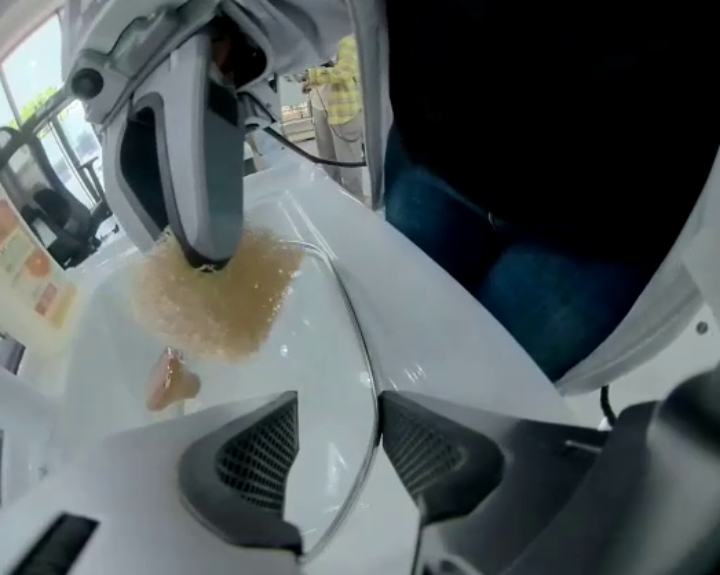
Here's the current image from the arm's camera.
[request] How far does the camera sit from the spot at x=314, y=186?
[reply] 10.8 inches
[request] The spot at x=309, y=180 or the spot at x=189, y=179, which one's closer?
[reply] the spot at x=189, y=179
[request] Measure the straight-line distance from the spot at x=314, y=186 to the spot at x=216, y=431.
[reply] 11.6 inches
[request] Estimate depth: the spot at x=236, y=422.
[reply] 2.5 inches
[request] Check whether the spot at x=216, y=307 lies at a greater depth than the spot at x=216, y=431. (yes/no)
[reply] yes
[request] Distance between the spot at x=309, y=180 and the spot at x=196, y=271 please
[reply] 10.2 inches
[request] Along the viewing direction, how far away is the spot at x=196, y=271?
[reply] 2.7 inches
